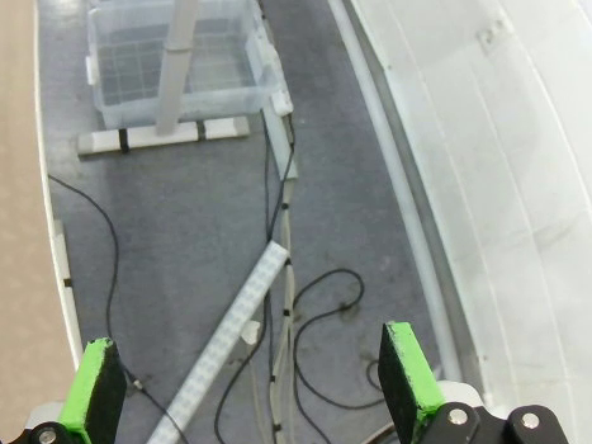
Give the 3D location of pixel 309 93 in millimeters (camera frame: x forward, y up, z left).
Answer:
(1477, 423, -48)

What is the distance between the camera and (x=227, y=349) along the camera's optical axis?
1.136m

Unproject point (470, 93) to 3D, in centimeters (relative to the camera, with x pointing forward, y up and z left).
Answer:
(117.7, 35.3, -48.4)

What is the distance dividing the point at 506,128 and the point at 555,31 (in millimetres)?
294

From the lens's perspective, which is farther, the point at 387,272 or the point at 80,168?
the point at 387,272

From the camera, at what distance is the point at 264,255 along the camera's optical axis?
49.24 inches

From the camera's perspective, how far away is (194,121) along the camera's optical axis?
1.304 meters

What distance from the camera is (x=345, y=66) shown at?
5.133ft

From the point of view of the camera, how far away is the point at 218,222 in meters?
1.255

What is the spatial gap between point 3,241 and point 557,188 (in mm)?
1075

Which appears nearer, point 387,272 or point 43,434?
point 43,434

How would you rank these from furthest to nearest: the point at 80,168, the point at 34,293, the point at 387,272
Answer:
the point at 387,272
the point at 80,168
the point at 34,293

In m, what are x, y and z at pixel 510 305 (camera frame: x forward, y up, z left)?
(1.164, -0.226, -0.591)

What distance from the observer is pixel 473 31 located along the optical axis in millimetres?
1107

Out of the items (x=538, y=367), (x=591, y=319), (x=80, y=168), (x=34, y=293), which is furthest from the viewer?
(x=80, y=168)

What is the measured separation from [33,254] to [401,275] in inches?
47.79

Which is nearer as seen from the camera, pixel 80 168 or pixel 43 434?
pixel 43 434

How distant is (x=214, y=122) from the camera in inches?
52.07

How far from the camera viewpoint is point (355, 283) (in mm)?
1332

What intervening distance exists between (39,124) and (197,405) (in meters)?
0.937

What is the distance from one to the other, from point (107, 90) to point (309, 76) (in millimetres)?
661

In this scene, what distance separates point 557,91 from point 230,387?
1076 millimetres

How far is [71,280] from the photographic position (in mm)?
1087
